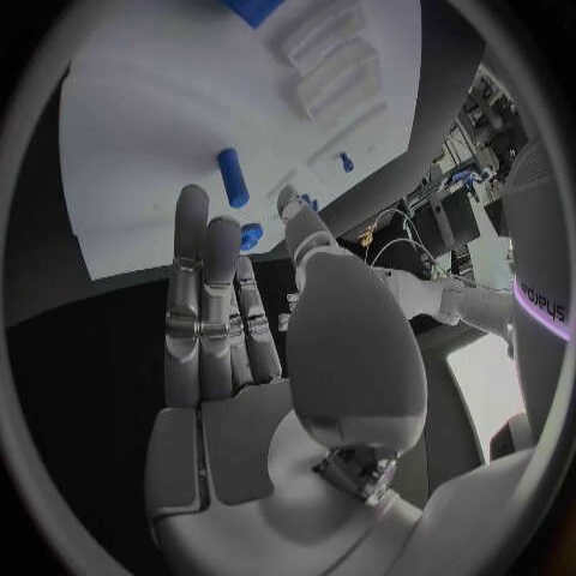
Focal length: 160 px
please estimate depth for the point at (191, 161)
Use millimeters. 102 mm
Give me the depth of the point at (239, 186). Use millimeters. 104 mm
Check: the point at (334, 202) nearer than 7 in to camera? nope
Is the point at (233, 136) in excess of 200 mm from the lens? nope
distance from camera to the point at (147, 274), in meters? 0.22 m
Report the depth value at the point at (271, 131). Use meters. 0.12 m
